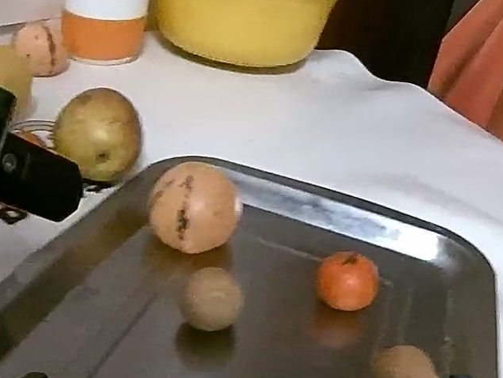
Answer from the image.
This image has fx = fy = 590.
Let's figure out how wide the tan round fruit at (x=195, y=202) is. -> 0.044 m
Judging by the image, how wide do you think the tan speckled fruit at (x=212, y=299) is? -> 0.024 m
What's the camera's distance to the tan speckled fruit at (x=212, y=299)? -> 0.237 m
